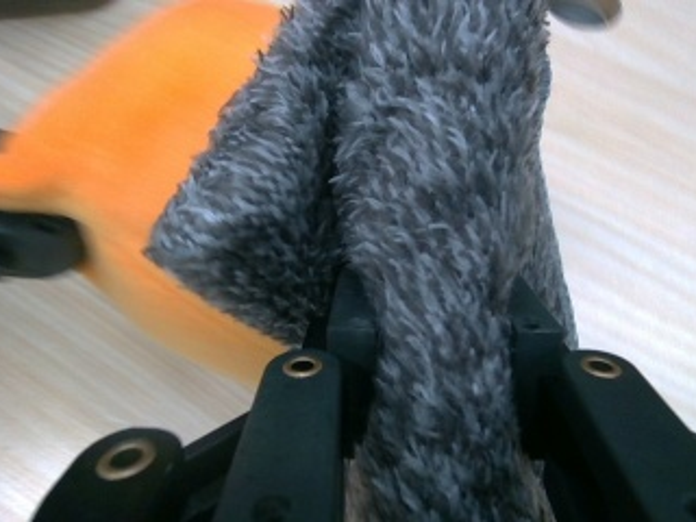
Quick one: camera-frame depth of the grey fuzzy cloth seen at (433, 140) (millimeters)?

76 millimeters

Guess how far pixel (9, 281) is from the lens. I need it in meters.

0.21 meters

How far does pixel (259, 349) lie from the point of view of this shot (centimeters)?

11 centimeters

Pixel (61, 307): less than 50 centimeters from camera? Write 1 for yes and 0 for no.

1

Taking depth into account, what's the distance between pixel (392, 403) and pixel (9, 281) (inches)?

8 inches

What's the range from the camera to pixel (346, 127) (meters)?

0.08 meters

